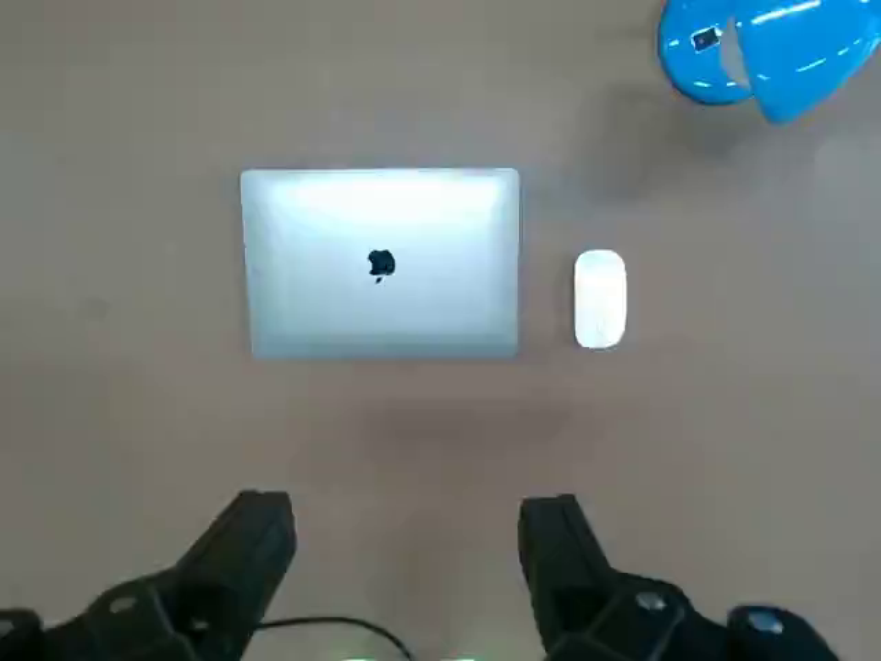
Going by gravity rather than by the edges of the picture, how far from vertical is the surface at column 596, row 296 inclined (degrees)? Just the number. 88
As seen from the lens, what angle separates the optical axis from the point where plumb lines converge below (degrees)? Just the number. 9
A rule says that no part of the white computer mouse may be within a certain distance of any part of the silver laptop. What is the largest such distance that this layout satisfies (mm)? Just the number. 62
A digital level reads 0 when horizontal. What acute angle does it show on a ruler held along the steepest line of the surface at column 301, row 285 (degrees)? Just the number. 2
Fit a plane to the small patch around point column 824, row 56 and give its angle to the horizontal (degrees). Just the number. 23
